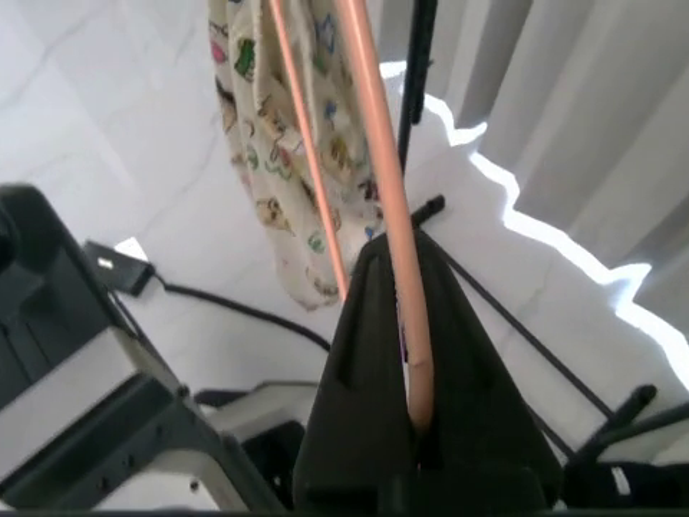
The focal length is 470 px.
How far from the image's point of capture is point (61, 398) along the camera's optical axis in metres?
0.378

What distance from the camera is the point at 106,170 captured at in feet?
4.761

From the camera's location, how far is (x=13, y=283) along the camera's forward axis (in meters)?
0.421

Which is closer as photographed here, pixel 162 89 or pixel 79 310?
pixel 79 310

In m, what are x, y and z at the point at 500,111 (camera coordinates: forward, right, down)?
(1.333, 0.455, -0.429)

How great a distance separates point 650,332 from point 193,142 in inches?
56.07

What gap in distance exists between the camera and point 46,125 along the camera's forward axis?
1.553 metres

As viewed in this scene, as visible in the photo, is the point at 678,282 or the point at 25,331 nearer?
the point at 25,331

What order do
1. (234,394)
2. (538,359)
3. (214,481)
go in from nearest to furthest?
(214,481), (234,394), (538,359)

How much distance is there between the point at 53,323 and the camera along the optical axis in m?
0.407

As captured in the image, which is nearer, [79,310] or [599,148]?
[79,310]

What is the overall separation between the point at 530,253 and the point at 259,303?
75.7cm

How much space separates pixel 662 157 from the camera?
3.231 feet

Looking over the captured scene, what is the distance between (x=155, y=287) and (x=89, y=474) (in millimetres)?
945

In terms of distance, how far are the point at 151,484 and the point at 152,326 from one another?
91.2 centimetres

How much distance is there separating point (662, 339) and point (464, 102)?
86.1 centimetres

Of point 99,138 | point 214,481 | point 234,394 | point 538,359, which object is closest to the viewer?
point 214,481

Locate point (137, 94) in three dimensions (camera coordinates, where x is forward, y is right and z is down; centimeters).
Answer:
(158.9, -70.5, -56.0)

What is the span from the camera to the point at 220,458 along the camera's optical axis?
39.2 centimetres

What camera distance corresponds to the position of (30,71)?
1675 millimetres

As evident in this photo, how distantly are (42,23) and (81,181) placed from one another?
82.9 centimetres

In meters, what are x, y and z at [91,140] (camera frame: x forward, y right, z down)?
(1.510, -0.817, -0.383)

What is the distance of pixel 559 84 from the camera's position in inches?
44.27
